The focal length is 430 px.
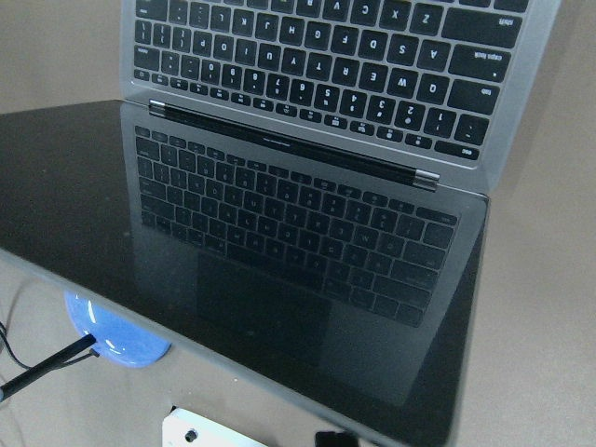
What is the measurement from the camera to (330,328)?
5.25 inches

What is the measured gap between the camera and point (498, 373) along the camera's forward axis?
11.96 inches

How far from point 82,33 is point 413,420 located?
1.333 ft

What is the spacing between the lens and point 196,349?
122mm

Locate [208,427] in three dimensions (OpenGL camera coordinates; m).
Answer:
(-0.091, -0.206, -0.432)

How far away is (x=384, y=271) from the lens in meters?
0.167

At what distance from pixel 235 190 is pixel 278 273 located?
0.079 m

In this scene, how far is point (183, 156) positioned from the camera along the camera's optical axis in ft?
0.852

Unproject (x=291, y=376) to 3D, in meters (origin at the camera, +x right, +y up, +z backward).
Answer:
(-0.002, -0.041, -0.114)

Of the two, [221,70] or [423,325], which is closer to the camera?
[423,325]

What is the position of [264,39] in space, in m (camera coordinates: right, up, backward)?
(-0.024, 0.126, -0.298)

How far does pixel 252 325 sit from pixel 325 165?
168 mm

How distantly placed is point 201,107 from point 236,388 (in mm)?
262

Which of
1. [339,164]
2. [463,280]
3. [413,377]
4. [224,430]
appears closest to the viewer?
[413,377]

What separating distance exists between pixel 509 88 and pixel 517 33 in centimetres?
2.9

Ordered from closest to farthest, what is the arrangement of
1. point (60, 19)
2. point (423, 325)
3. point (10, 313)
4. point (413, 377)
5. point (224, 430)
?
1. point (413, 377)
2. point (423, 325)
3. point (60, 19)
4. point (224, 430)
5. point (10, 313)

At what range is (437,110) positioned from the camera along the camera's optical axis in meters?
0.266

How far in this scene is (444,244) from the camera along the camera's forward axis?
19.8cm

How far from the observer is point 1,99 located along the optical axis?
0.442 metres

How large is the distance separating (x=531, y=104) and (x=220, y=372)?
34.4 cm

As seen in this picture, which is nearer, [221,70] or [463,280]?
[463,280]

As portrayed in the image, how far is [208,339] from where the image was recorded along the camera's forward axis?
123 mm

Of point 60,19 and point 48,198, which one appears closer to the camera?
point 48,198
